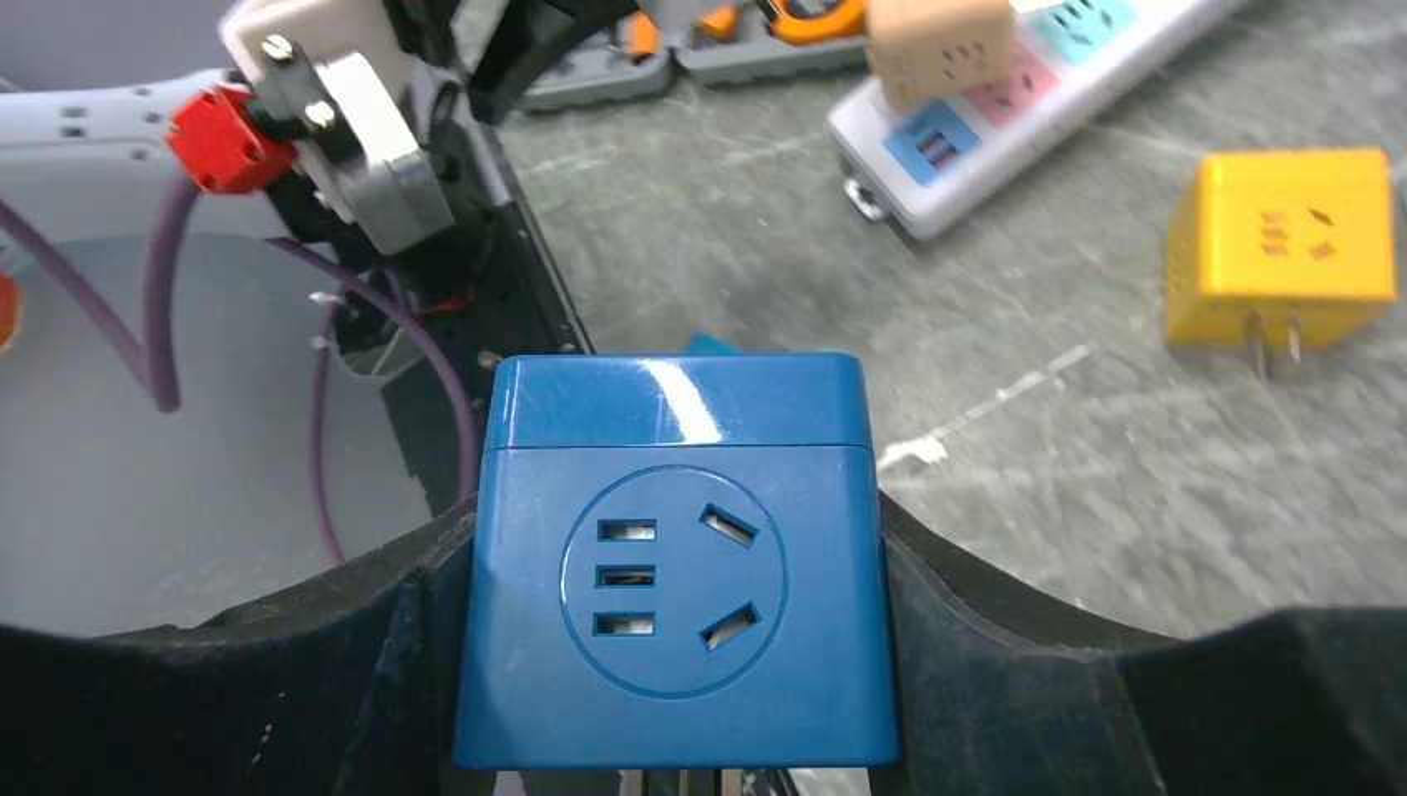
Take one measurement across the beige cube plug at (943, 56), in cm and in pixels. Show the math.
True span ≈ 6.4 cm
Endpoints: (868, 56), (1014, 56)
Span in the image = 1014 − 868 = 146 px
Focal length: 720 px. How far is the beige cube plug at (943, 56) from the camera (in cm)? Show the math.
Distance from the camera = focal length × true span ÷ span in the image = 720 × 6.4 ÷ 146 = 31.6 cm
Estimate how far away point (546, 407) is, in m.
0.108
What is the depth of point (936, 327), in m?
0.353
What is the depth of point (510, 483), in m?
0.103
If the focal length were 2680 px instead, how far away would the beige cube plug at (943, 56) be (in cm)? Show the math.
Distance from the camera = focal length × true span ÷ span in the image = 2680 × 6.4 ÷ 146 = 117.5 cm
